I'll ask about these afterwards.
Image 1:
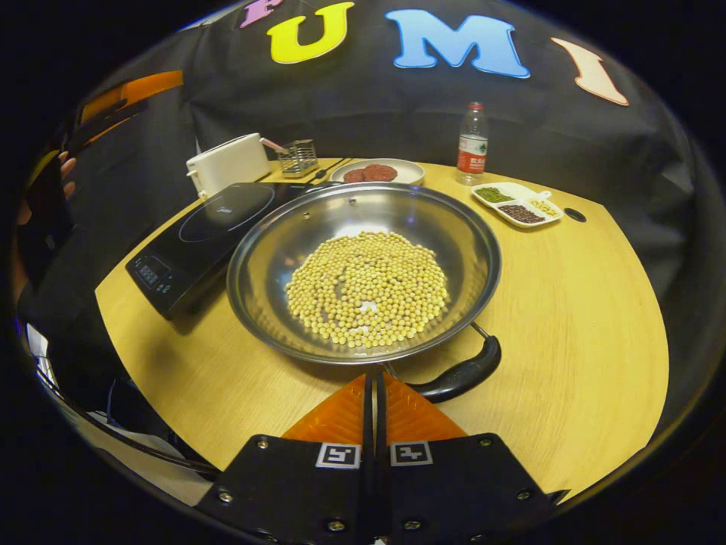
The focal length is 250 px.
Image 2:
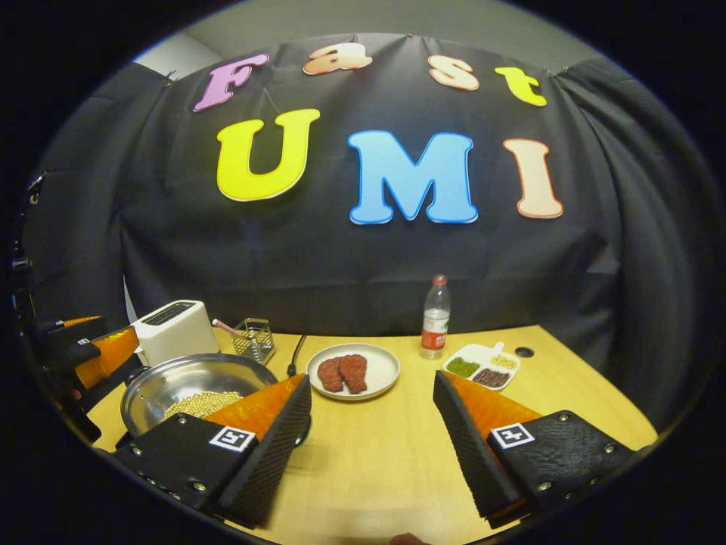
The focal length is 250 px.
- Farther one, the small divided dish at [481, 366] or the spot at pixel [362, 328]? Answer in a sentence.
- The spot at pixel [362, 328] is more distant.
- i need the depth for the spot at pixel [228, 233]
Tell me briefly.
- 62.7 cm.
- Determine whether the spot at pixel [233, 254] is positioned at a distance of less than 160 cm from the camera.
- Yes
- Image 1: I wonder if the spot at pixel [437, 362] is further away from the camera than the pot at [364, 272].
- No
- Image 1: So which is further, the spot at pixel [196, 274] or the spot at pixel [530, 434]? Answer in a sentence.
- The spot at pixel [196, 274], it's more distant.
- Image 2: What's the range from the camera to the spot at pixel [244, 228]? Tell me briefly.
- Roughly 63.3 cm.
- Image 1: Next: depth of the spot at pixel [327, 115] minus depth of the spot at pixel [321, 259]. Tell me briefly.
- Estimated 32.0 cm.
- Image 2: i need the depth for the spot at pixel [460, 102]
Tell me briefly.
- Around 54.4 cm.
